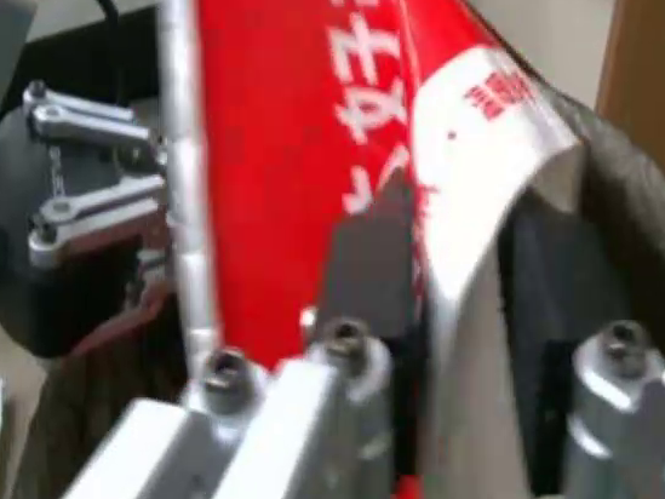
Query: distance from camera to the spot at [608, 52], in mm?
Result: 508 mm.
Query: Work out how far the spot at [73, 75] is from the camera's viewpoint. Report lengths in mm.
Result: 789 mm.
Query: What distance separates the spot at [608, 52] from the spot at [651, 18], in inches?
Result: 1.7 in.
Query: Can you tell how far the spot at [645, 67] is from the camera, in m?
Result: 0.519 m.
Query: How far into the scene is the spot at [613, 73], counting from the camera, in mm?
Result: 510 mm.
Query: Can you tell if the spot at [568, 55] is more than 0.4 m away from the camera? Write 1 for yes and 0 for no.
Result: 1
